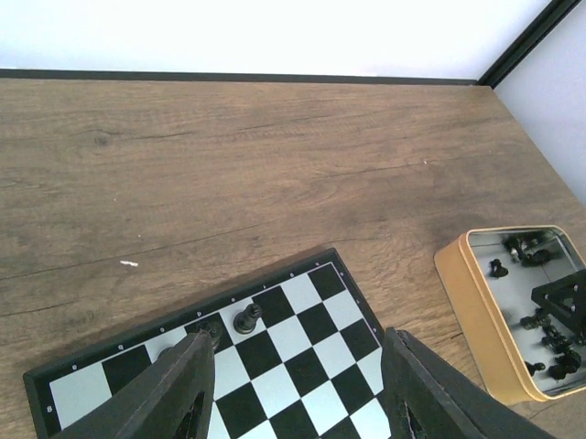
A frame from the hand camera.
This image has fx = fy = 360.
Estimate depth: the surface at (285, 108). Somewhere near 497 mm.
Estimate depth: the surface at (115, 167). Somewhere near 366 mm.
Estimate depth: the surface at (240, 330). Somewhere near 303 mm.
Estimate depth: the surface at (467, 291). Somewhere near 397 mm.
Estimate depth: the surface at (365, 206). Somewhere near 454 mm.
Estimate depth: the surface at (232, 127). Somewhere near 446 mm.
